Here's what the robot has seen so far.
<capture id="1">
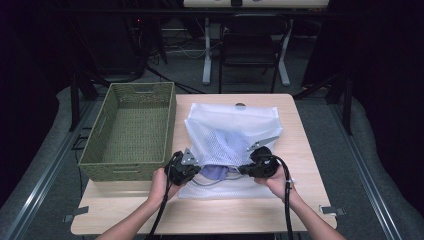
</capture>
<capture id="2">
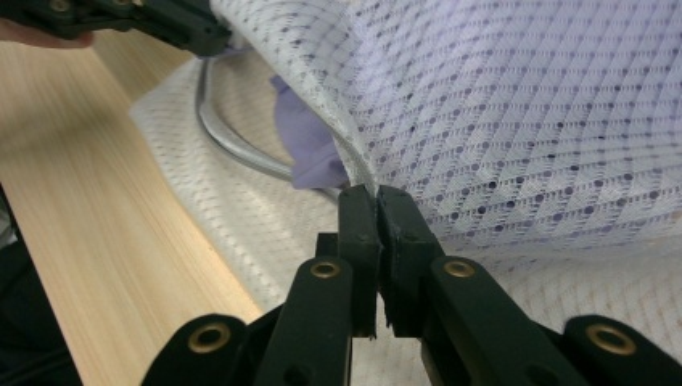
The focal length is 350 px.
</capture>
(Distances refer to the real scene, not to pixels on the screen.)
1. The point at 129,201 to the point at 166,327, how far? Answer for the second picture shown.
8.6 cm.
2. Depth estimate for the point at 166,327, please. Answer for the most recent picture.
18.8 cm.
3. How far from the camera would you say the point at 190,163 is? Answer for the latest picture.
22.1 cm.
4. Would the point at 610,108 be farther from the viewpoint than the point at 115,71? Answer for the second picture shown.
No.
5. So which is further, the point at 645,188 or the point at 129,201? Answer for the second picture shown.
The point at 129,201.
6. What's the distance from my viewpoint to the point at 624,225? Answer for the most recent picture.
15.4 cm.
